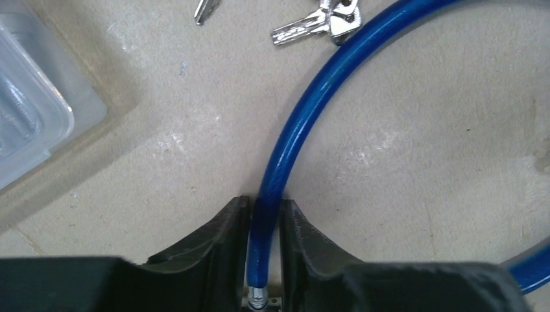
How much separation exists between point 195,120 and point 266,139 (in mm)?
37

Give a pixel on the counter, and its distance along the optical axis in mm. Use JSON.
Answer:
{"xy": [422, 163], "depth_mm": 146}

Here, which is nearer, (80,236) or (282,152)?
(282,152)

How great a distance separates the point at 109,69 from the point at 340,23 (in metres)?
0.110

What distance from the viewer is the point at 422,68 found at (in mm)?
133

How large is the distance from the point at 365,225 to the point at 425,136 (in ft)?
0.189

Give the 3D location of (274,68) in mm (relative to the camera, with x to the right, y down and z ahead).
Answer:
(-3, -43, 132)

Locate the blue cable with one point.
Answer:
(292, 124)

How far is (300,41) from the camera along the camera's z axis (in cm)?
12.9

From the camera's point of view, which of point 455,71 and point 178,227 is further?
point 178,227

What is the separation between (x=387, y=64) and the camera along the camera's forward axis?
13.3cm

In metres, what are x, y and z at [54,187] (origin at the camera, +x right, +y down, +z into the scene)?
(-0.120, 0.015, 0.147)

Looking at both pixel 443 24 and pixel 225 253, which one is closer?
pixel 225 253

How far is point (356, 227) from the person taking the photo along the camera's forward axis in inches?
6.13

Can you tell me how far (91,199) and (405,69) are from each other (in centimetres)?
17.5

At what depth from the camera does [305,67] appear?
5.22 inches

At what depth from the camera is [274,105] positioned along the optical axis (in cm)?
13.7

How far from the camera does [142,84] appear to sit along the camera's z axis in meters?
0.134

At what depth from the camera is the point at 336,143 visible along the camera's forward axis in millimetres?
143
